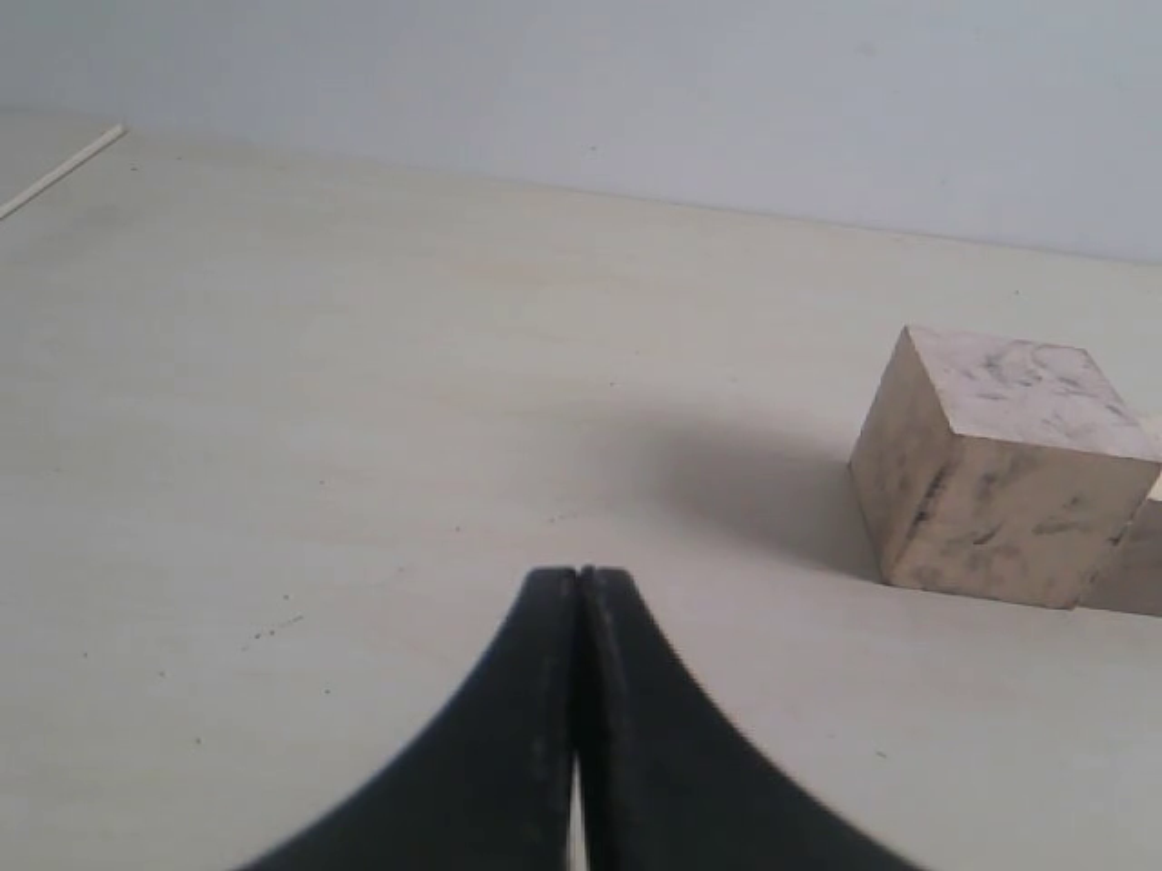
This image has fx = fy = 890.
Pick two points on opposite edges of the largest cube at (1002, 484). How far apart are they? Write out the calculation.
True size ≈ 10.2 cm
Edge pixels: (987, 597), (1022, 342)
Size in pixels = √((1022 - 987)² + (597 - 342)²) = 257 px
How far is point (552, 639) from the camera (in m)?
0.09
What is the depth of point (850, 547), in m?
0.38
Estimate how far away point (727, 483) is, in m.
0.40
